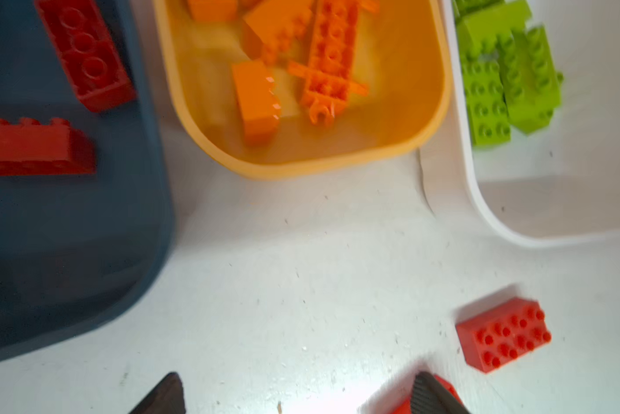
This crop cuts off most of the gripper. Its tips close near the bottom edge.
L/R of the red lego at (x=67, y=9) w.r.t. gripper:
left
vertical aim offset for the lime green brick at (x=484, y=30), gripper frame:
up: 109 millimeters
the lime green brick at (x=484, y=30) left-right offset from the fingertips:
right: 146 millimeters
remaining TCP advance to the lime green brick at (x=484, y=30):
200 millimeters
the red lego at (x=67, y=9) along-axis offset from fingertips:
160 millimeters
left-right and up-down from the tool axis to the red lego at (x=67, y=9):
left: 141 millimeters; up: 116 millimeters
